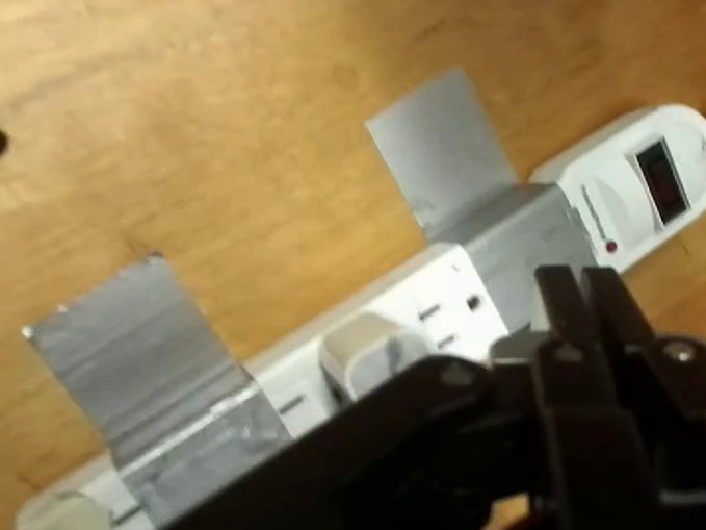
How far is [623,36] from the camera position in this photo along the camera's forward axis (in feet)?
1.05

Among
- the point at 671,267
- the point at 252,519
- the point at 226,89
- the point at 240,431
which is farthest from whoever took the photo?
the point at 671,267

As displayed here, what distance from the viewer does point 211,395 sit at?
25.3cm

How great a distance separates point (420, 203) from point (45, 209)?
12.6 centimetres

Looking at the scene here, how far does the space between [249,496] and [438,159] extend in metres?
0.22

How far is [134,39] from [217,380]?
11.3cm

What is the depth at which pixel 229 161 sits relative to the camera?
0.27 m

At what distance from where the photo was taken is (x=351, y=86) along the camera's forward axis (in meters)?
0.28

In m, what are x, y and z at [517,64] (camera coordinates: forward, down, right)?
(0.305, -0.081, 0.066)

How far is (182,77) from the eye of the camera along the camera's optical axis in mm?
264

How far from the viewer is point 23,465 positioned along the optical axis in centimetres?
25.2

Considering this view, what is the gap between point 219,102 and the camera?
268 millimetres

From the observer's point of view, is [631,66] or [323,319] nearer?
[323,319]

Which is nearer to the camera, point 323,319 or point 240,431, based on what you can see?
point 240,431

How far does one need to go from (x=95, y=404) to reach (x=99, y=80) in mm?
102

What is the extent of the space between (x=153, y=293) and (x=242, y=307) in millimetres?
29

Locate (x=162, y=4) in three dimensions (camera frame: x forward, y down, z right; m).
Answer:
(0.262, -0.084, -0.060)

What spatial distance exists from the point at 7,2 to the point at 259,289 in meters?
0.11

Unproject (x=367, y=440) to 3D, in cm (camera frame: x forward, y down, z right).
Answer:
(10.4, 2.4, 0.2)

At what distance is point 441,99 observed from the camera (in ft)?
0.96

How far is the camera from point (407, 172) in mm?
290

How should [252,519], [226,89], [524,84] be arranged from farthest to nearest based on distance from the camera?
1. [524,84]
2. [226,89]
3. [252,519]

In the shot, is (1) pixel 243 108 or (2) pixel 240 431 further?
(1) pixel 243 108
